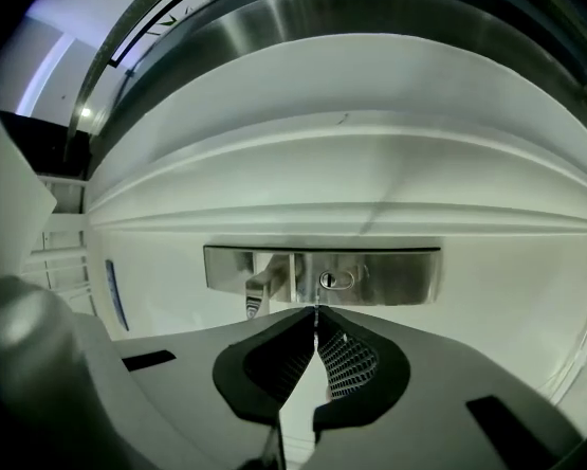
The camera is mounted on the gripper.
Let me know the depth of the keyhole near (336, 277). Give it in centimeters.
17.8 centimeters.
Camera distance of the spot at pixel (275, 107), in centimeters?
16.5 centimeters.
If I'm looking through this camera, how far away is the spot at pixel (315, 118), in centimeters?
12.9 centimeters.
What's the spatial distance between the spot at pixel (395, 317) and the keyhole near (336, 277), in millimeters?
92 millimeters.
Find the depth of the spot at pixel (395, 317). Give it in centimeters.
16.3 centimeters.
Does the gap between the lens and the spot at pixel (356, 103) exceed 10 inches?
No.
